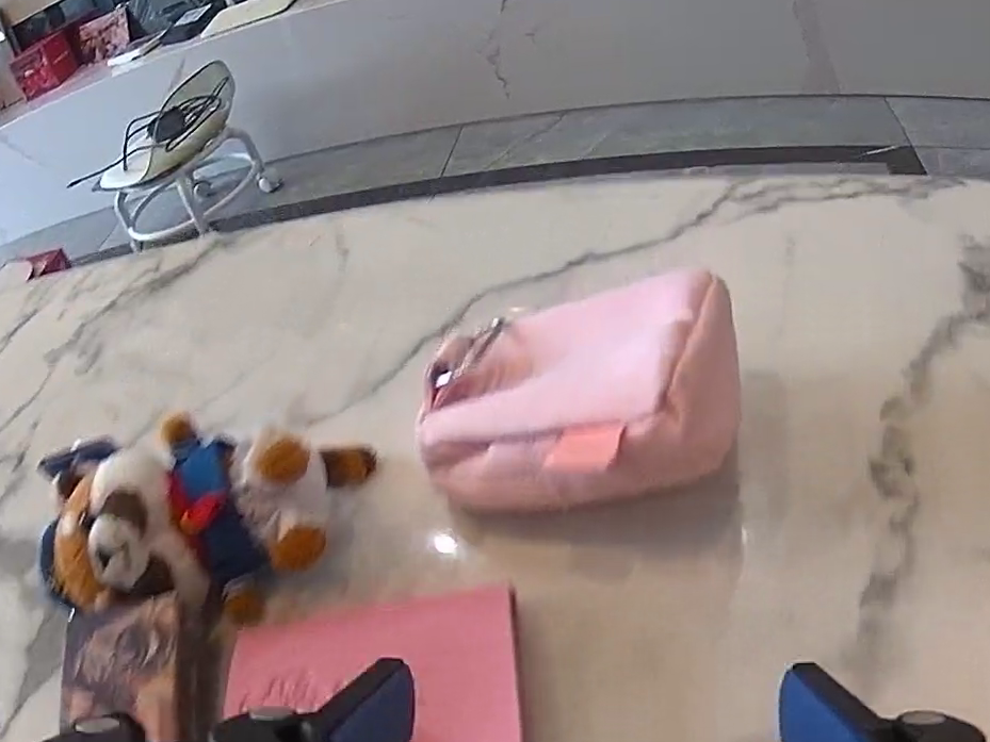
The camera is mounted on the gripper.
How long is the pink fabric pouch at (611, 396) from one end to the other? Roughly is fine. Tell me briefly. close to 118 millimeters
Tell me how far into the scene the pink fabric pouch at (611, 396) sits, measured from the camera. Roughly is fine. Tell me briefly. Roughly 240 millimeters from the viewpoint.
